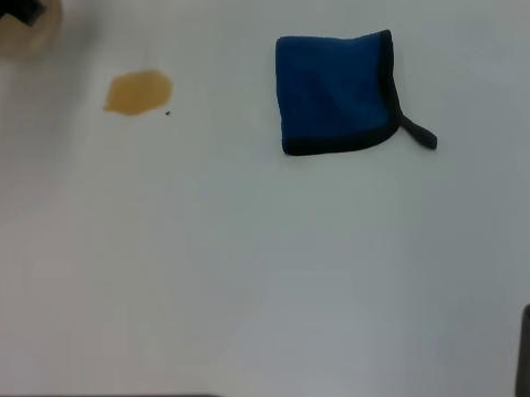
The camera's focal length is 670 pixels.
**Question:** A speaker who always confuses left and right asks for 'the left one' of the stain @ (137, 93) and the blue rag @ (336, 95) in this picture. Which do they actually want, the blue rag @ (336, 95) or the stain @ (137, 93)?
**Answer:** the blue rag

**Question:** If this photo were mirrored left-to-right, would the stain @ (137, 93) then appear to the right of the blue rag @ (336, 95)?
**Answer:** yes

